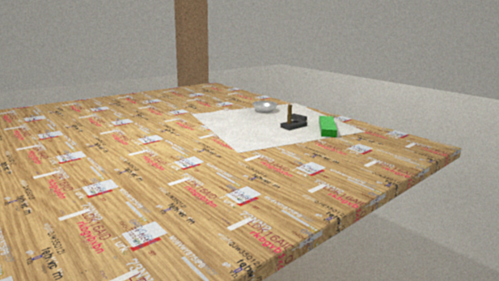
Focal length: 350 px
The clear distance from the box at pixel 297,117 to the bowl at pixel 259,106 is 2.9 inches.
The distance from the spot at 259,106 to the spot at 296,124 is 7.1 inches.
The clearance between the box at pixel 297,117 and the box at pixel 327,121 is 1.4 inches.
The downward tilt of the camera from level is 20 degrees.
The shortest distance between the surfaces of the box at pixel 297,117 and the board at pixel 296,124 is 0.8 inches.
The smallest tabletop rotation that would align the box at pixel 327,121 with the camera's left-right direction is 82 degrees.
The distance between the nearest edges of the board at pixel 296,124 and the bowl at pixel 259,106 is 4.7 inches.
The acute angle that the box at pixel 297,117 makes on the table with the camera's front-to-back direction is 51 degrees.
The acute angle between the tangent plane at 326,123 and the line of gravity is 90 degrees.
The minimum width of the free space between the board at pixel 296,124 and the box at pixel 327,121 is 1.4 inches.
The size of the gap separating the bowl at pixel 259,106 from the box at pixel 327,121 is 6.2 inches.
